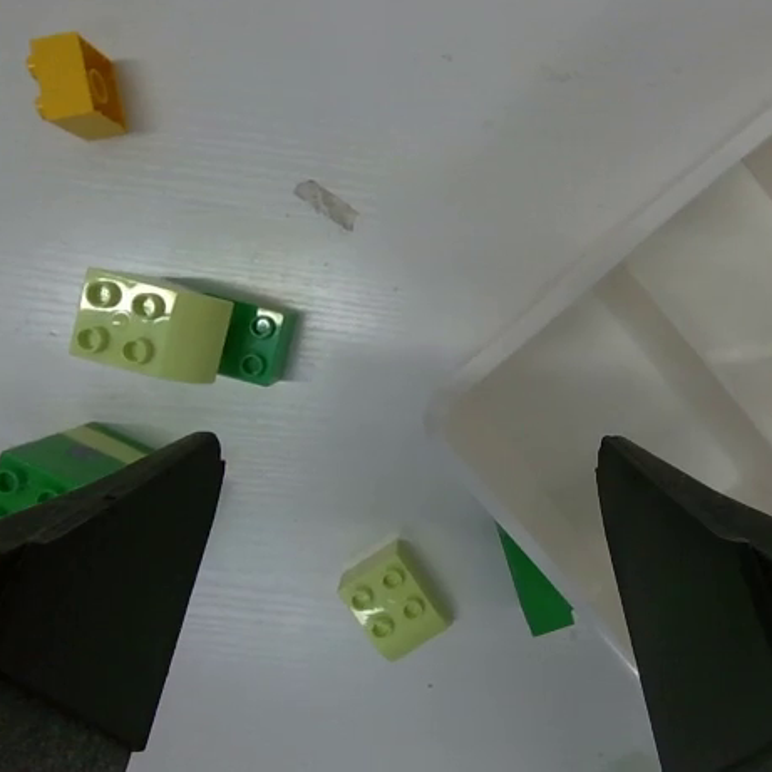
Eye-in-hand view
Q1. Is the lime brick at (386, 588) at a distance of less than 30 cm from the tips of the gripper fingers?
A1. yes

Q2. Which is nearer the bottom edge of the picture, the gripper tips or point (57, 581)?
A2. point (57, 581)

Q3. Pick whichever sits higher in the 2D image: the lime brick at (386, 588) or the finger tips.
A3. the finger tips

